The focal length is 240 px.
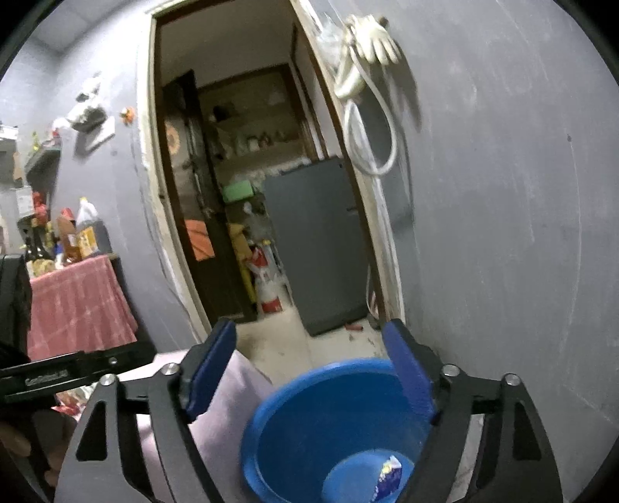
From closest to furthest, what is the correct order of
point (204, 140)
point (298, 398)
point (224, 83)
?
1. point (298, 398)
2. point (204, 140)
3. point (224, 83)

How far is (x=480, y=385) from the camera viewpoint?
6.1 cm

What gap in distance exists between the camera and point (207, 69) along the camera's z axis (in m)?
1.44

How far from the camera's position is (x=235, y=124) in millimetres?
1811

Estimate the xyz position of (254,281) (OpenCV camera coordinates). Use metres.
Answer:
(-0.383, 0.172, 1.702)

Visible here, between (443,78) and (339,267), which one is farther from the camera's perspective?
(339,267)

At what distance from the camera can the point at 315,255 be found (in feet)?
3.77

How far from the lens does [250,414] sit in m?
0.29

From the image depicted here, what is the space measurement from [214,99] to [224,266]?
1566 millimetres

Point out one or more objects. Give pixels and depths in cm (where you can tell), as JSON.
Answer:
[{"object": "doorway", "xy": [248, 194], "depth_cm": 177.3}, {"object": "red-cloth shelf", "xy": [74, 302]}, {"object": "grey fridge", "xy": [317, 240], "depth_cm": 113.7}, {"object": "bucket", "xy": [310, 418], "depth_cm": 35.0}]

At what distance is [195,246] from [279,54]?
1809 millimetres

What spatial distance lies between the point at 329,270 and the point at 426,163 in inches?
28.30

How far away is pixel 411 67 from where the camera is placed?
43.2 centimetres

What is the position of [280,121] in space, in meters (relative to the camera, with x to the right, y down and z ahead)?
(-0.234, -1.201, 1.839)

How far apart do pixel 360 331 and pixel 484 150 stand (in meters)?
1.02

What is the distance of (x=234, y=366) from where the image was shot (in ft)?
1.06

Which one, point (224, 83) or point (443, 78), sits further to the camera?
point (224, 83)

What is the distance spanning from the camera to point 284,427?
1.021 ft
